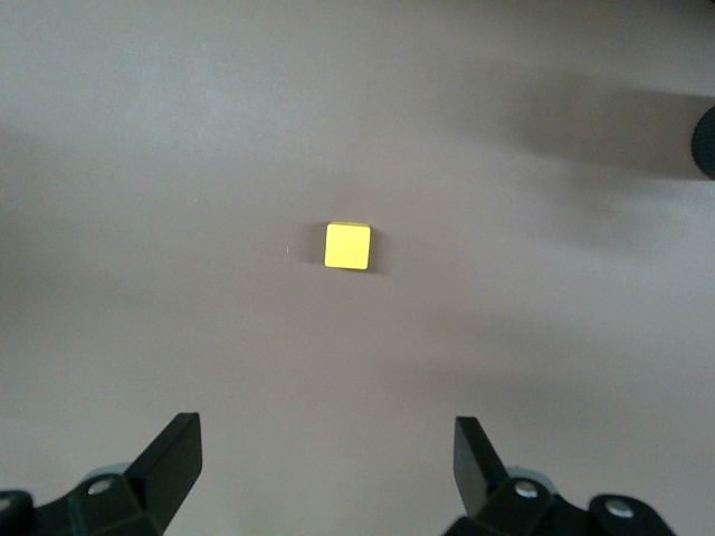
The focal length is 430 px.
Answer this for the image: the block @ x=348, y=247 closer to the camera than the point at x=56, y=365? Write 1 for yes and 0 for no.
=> 1
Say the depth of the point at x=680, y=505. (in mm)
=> 601 millimetres.
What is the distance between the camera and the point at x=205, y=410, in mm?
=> 593 millimetres.
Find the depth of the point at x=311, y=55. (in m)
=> 0.508 metres.
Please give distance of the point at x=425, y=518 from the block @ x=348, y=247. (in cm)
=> 41.5 centimetres.
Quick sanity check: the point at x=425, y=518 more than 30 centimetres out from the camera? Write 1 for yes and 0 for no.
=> 1
